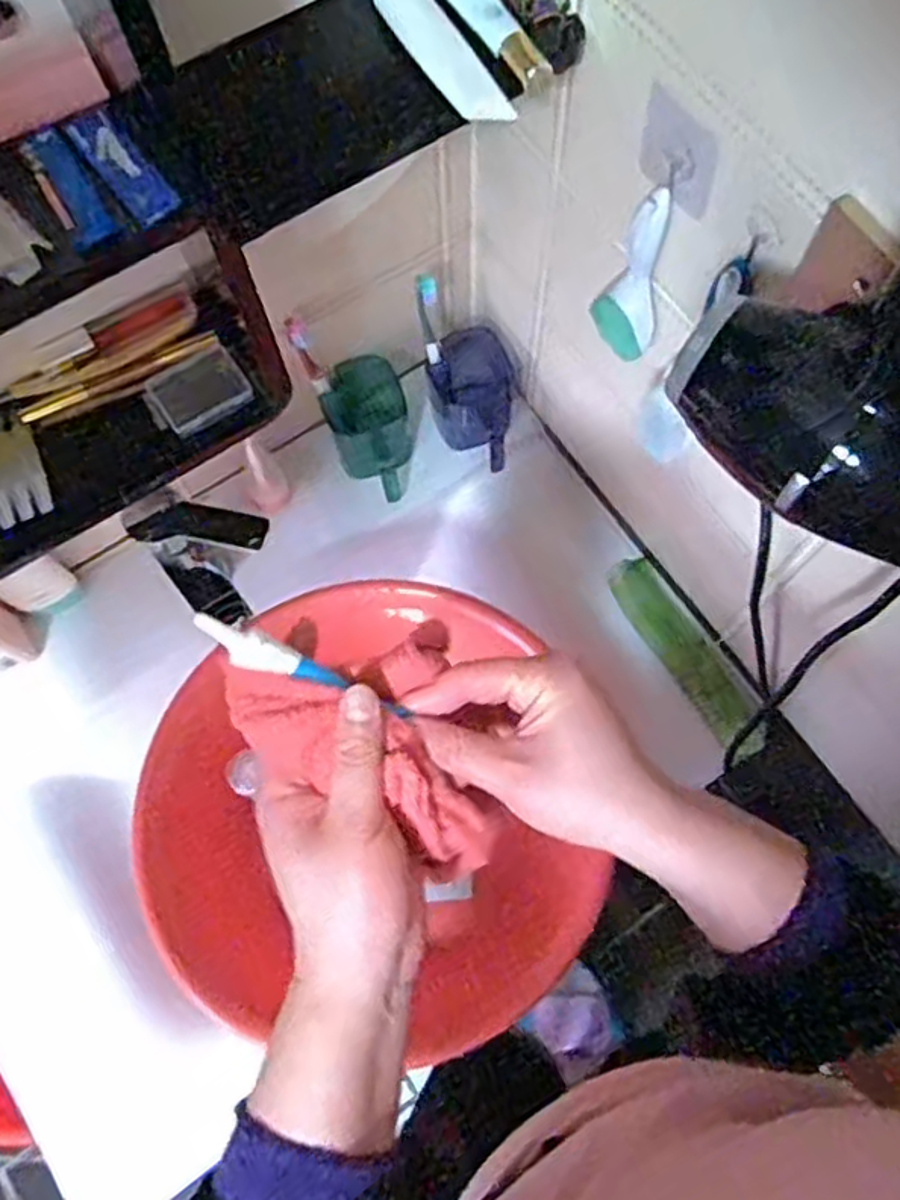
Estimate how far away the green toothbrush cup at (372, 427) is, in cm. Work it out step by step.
Edge pixels: (347, 360), (400, 499)
Actual size across the view ~ 14.0 cm
Size in pixels = sqrt((400 - 347)**2 + (499 - 360)**2) = 149 px
Focal length ~ 910 px
Distance = focal length * actual size / size in pixels = 910 * 14.0 / 149 = 85.5 cm
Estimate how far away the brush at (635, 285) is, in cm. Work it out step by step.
Edge pixels: (654, 188), (630, 361)
Actual size across the view ~ 11.7 cm
Size in pixels = sqrt((654 - 630)**2 + (361 - 188)**2) = 175 px
Distance = focal length * actual size / size in pixels = 910 * 11.7 / 175 = 60.8 cm
